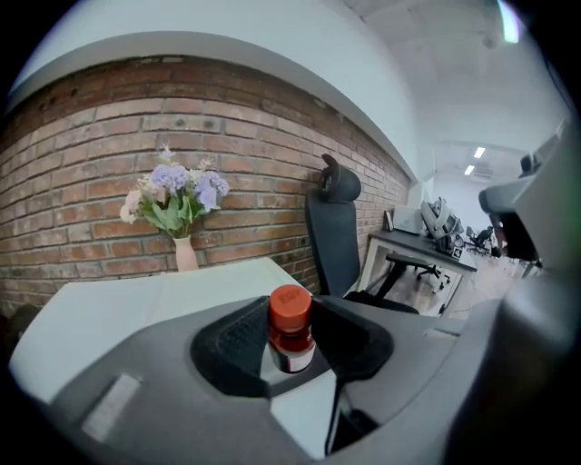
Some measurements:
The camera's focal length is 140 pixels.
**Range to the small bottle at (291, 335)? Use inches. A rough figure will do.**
Estimated at 3 in.

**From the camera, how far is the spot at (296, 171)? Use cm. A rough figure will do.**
It's roughly 52 cm from the lens.

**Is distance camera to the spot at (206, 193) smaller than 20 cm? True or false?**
False

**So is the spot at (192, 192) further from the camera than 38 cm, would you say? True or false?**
False

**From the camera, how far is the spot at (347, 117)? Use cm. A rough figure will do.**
Maybe 61 cm.

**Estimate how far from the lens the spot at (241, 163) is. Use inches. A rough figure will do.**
The camera is 16 in from the spot at (241, 163).

